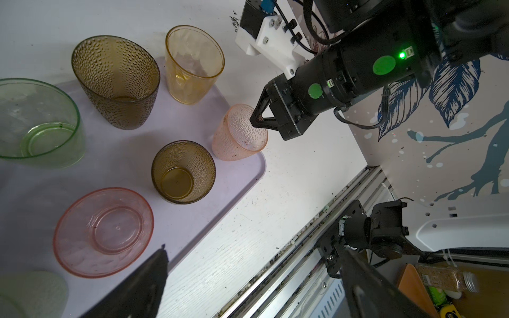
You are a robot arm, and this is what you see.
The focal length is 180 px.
Input: what's the side-to-side gap from the fingers to the amber tumbler at <115, 70>
Output: Left by 6.9 inches.
Input: what's the side-to-side gap from the fingers to the tray at <112, 155>
Output: Left by 7.6 inches.
Input: What is the up/down distance the TCP must travel in the tool frame to align with the amber tumbler at <115, 70>?
Output: Up by 3.0 inches.
